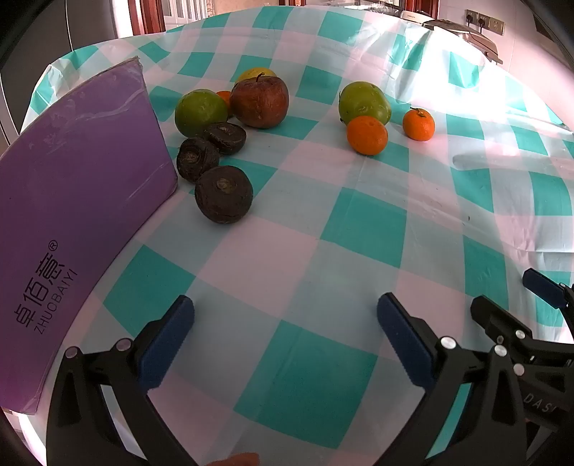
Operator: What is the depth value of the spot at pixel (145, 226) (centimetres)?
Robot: Roughly 15.1 cm.
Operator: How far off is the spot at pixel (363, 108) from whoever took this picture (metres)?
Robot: That's 0.190 m.
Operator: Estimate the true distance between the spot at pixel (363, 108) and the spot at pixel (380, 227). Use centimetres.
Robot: It's about 13.4 cm.
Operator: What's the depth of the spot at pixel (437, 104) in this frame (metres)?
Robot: Estimated at 0.227 m.
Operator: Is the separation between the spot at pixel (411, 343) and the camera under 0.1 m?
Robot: Yes.
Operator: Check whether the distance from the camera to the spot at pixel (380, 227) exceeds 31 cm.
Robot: No.
